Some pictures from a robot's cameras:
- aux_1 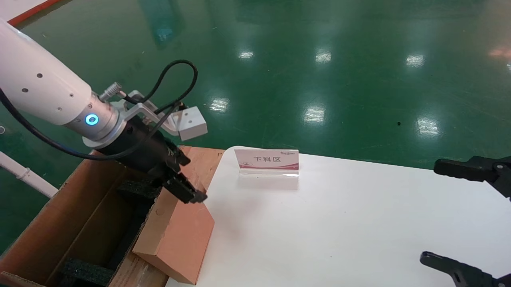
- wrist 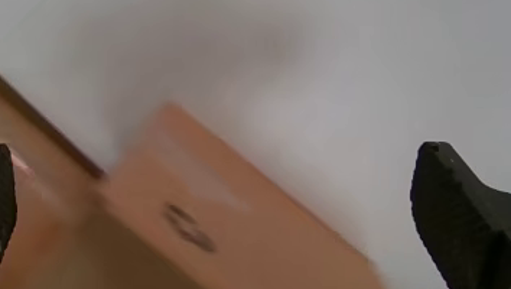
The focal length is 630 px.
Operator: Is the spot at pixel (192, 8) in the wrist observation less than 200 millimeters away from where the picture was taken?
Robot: no
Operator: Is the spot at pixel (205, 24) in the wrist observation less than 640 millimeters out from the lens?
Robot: yes
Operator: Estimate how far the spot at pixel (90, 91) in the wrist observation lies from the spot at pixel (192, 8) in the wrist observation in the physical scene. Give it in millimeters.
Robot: 79
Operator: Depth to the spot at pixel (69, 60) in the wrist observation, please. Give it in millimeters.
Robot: 361
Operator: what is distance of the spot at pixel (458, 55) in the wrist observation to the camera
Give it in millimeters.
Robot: 353
